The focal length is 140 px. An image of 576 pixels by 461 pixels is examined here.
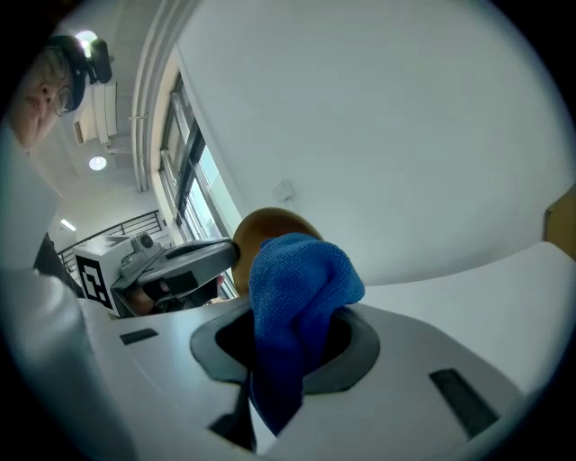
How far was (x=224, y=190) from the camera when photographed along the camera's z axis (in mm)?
1465

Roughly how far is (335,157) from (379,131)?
6.79 inches

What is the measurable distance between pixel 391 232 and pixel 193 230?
10.375 feet

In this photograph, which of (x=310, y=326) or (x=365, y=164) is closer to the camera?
(x=310, y=326)

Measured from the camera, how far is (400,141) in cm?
30.6

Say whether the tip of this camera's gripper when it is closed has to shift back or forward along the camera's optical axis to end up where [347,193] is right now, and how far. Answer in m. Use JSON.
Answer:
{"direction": "forward", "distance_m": 0.359}

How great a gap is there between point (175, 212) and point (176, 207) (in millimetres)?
542

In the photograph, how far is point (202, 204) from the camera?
1.894 m

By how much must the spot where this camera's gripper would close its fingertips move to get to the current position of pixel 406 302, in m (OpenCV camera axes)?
(0.356, 0.168, 0.189)

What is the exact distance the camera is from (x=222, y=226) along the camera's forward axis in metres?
1.665

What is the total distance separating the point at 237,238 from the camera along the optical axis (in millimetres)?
135

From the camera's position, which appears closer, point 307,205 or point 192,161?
point 307,205

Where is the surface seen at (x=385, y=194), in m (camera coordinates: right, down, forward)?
(0.326, -0.108, 0.391)

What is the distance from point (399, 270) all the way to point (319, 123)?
63.4 cm

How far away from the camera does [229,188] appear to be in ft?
2.646

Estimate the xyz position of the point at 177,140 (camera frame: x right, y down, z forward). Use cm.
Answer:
(-234.7, -184.5, 212.8)

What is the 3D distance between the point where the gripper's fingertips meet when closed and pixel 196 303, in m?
0.135

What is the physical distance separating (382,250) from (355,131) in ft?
1.435

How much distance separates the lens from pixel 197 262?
10.7cm

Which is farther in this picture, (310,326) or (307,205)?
(307,205)

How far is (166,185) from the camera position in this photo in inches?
114.45

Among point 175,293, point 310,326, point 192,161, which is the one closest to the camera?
point 310,326

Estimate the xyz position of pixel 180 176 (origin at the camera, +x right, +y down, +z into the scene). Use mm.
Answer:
(-1791, -843, 1845)

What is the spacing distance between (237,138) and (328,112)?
52.1cm

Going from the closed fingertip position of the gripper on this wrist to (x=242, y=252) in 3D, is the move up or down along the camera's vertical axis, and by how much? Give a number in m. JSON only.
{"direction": "up", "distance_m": 0.027}

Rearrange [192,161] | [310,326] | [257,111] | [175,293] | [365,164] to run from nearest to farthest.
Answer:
1. [310,326]
2. [175,293]
3. [365,164]
4. [257,111]
5. [192,161]

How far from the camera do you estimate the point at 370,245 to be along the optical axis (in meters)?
0.475
